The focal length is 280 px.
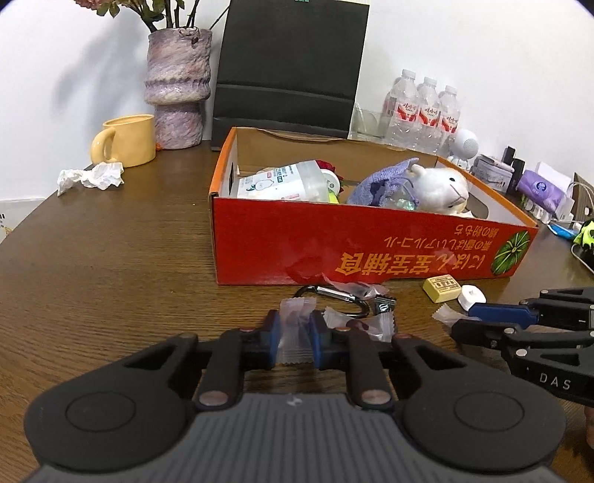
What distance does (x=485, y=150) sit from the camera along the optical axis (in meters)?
0.651

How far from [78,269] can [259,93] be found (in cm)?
40.9

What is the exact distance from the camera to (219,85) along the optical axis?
0.421 meters

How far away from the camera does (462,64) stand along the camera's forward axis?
19.87 inches

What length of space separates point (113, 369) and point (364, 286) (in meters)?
0.176

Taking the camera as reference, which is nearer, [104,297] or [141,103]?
[104,297]

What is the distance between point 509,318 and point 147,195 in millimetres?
394

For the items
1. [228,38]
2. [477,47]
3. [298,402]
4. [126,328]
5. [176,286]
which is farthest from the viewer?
[477,47]

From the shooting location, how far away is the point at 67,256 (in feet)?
0.636

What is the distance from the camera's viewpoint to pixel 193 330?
16.3 centimetres

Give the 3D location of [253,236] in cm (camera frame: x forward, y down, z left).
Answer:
(17.4, -0.8, 2.7)

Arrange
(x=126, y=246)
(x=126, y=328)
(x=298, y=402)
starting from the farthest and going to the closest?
(x=126, y=246) > (x=126, y=328) > (x=298, y=402)

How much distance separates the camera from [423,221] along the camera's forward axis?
18.6cm

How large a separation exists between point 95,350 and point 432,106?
2.354 ft

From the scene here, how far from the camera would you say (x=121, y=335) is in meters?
0.147

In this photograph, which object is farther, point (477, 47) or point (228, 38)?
point (477, 47)

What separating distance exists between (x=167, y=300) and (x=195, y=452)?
15.7 centimetres

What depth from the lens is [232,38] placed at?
14.80 inches

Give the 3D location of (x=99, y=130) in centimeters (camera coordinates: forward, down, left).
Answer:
(51.2, -29.2, 48.8)

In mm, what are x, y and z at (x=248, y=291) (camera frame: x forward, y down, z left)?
(198, 32, 35)

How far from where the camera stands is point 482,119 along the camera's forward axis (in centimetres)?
59.5

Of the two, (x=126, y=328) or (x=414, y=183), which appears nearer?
(x=126, y=328)

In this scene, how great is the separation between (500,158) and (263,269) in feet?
2.865
